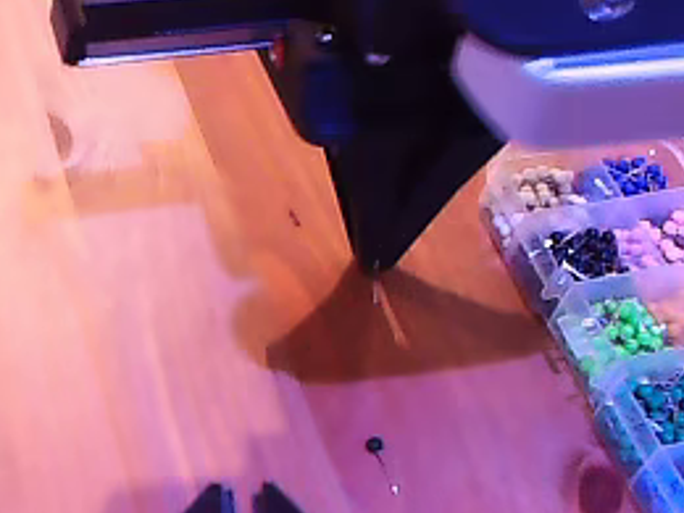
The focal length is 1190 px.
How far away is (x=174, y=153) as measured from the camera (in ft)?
1.137

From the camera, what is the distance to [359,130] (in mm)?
266

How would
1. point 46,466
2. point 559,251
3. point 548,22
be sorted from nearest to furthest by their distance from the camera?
1. point 548,22
2. point 46,466
3. point 559,251

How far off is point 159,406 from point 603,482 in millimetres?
114

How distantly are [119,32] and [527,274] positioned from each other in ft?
0.466

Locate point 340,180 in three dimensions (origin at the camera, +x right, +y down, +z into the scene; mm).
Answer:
(0, -19, 303)

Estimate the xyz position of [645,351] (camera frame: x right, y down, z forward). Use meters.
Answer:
(0.080, 0.025, 0.327)

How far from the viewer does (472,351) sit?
0.326 meters

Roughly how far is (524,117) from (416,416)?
141 mm

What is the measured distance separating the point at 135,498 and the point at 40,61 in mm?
149

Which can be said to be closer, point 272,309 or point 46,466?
point 46,466

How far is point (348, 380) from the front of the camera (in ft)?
1.020

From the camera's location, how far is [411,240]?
0.323 meters

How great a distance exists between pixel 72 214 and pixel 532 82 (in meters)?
0.181

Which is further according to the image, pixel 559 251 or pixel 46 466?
pixel 559 251

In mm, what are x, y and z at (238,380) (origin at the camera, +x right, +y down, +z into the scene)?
(-27, 32, 303)

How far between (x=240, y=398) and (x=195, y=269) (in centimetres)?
4.2

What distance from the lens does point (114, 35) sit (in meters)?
0.248

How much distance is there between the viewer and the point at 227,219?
1.102 feet

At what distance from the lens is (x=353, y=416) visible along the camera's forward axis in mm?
304

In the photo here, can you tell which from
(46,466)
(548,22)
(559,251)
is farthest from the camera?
(559,251)

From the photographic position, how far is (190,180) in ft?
1.122
